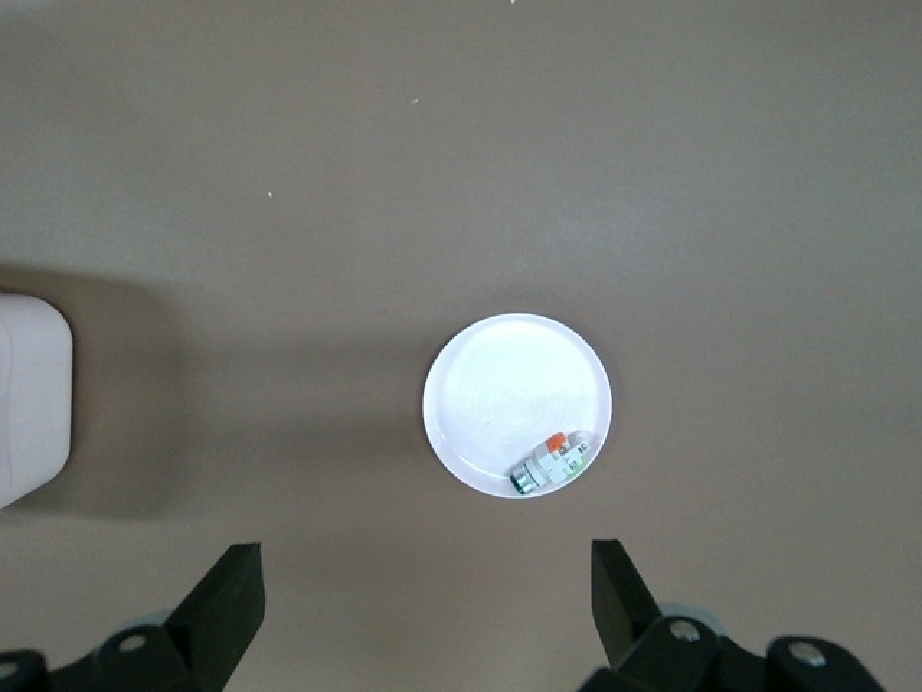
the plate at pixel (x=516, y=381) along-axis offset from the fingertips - 39 cm.
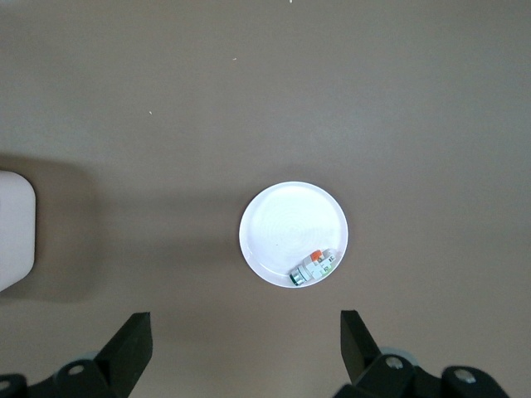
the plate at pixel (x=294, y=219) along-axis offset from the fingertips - 39 cm.
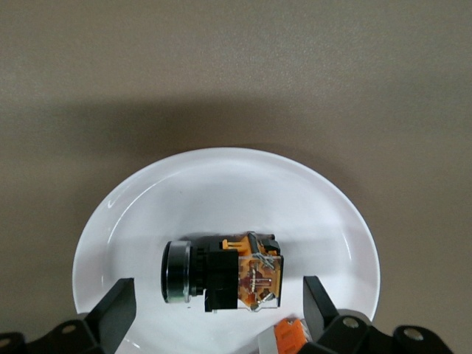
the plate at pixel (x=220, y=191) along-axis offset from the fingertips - 1 cm.
